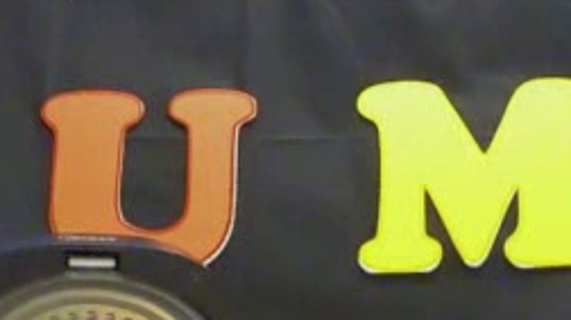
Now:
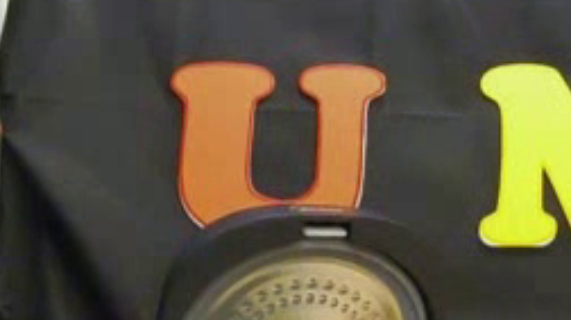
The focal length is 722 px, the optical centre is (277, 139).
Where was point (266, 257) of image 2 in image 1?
[33, 289]
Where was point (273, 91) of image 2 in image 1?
[142, 119]
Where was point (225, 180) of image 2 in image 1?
[95, 210]
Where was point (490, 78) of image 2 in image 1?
[368, 97]
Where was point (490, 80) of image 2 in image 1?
[368, 99]
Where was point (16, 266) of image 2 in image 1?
out of view
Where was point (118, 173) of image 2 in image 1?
out of view
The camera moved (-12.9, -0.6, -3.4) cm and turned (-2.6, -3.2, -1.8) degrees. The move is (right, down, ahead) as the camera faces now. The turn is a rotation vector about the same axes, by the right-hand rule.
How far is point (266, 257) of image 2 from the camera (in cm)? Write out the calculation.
Match in image 1: (33, 289)
Lens distortion: too large to triangulate
Estimated depth: about 49.8 cm
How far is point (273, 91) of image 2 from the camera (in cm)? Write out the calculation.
Match in image 1: (142, 119)
Lens distortion: too large to triangulate
Estimated depth: about 104.0 cm
